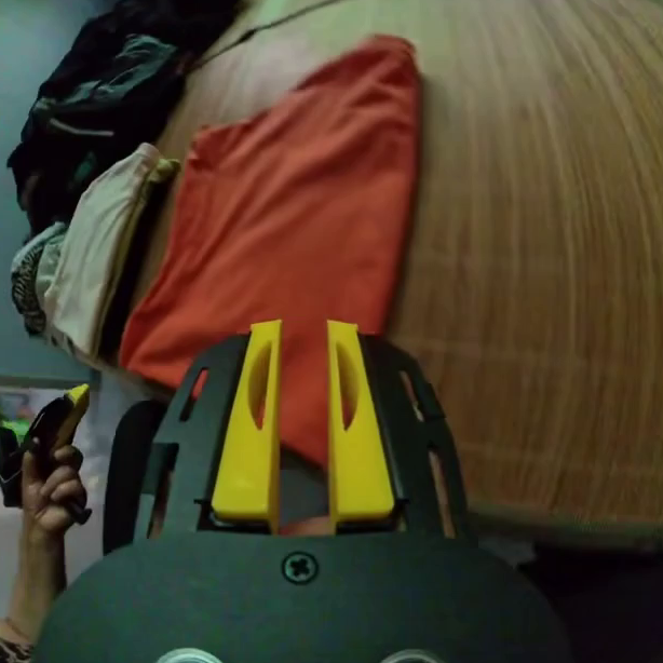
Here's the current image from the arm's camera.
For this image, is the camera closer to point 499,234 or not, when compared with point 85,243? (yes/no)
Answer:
yes
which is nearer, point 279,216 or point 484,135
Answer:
point 484,135
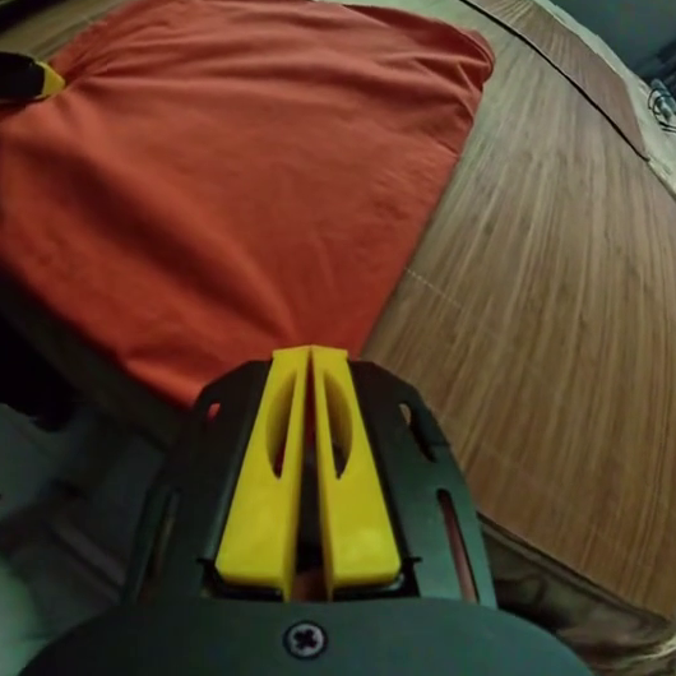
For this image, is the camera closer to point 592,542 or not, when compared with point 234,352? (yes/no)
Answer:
no
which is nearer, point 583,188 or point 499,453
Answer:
point 499,453
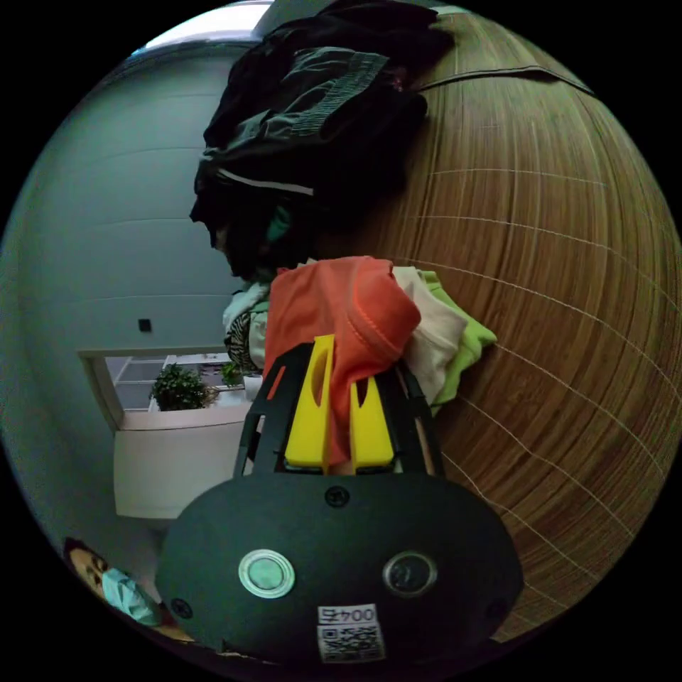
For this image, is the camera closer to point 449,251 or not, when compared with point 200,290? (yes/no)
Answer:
yes
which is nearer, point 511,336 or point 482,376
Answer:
point 511,336
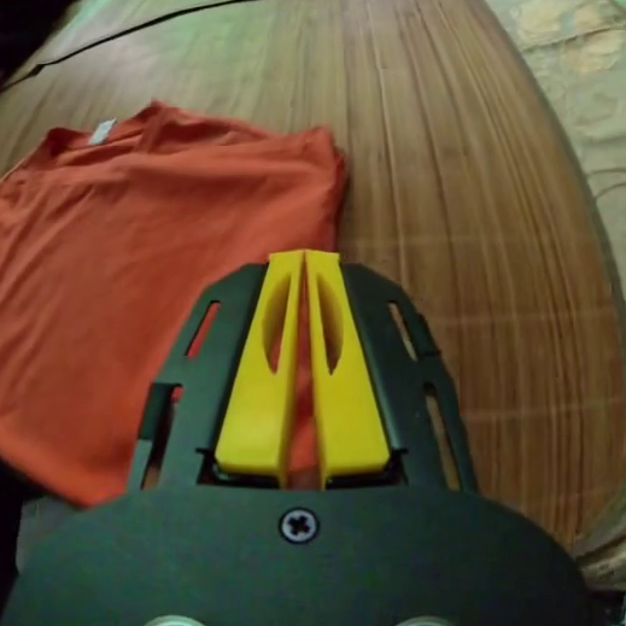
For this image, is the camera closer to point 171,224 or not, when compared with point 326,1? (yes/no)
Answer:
yes
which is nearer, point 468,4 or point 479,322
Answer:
point 479,322
